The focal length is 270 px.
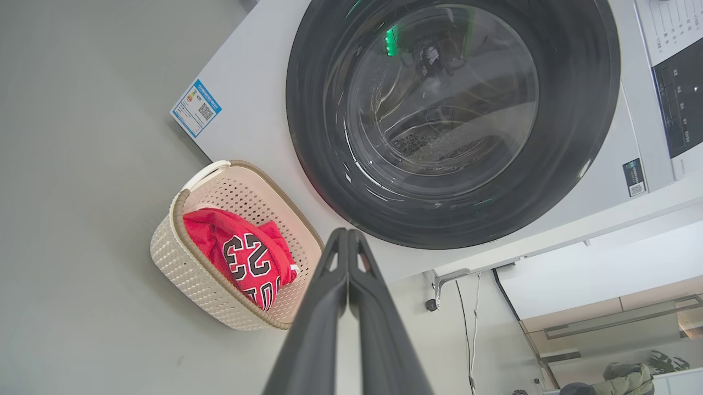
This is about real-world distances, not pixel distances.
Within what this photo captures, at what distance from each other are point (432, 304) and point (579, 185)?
0.930 metres

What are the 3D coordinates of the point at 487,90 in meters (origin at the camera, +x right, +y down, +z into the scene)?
(0.212, -0.161, 0.424)

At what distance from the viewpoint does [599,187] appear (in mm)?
417

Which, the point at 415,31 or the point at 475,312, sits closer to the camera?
the point at 415,31

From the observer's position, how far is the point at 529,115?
39.9cm

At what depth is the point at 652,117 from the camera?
35.1 centimetres

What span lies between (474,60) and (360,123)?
204mm

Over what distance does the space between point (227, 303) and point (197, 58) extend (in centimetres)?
67.0

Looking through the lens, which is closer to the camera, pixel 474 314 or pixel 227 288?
pixel 227 288

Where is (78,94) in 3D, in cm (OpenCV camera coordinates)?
(-47.5, -17.2, 45.0)

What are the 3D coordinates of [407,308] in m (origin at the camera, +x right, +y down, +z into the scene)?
(0.217, 0.452, 1.072)

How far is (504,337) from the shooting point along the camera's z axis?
2.241 m

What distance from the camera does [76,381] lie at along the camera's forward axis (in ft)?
0.994

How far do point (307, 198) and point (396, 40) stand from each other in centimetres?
32.8

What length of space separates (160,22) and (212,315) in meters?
0.736

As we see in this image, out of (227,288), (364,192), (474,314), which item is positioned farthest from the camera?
(474,314)

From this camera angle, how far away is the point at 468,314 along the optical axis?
1.710 metres

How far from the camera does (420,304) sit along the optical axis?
118.5cm

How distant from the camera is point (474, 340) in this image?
158.5 centimetres

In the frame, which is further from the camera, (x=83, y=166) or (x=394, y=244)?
(x=394, y=244)

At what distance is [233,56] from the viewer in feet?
1.529

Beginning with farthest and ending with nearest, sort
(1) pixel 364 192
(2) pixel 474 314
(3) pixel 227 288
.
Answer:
(2) pixel 474 314 > (1) pixel 364 192 > (3) pixel 227 288

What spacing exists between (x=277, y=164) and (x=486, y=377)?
1.678m
